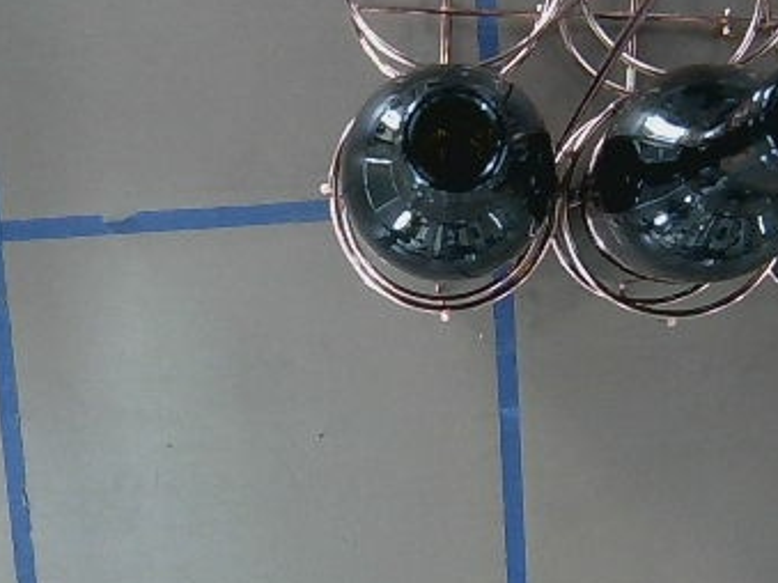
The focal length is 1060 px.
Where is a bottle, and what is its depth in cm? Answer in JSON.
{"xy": [446, 173], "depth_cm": 25.3}
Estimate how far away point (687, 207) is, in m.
0.329
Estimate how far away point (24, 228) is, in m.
0.510
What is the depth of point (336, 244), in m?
0.511
